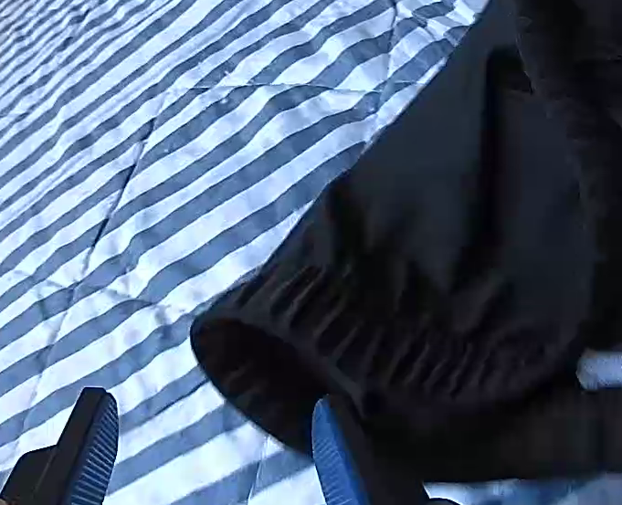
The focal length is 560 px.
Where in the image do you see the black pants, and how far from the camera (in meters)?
(532, 218), 0.144 meters

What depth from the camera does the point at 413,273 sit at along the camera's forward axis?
0.486ft

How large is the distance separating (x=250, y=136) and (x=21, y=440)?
15.5 centimetres

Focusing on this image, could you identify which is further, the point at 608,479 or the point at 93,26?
the point at 93,26

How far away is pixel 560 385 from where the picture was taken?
13.0 centimetres

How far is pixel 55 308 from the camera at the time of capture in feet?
0.719

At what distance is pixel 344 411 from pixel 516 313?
0.184ft

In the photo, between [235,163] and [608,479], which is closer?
[608,479]

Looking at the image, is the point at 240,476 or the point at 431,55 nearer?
the point at 240,476

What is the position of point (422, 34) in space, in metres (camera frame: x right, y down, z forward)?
(0.048, -0.088, 0.216)

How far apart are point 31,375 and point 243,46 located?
0.580 ft

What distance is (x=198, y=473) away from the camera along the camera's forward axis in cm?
16.6

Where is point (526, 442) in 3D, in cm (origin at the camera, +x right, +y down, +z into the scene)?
(5.5, 4.6, 12.8)

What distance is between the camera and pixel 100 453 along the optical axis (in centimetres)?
9.8

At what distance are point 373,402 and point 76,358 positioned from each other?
0.127 m

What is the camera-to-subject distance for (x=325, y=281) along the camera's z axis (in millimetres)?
149

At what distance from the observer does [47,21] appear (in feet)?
1.171

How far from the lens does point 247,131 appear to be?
8.85 inches
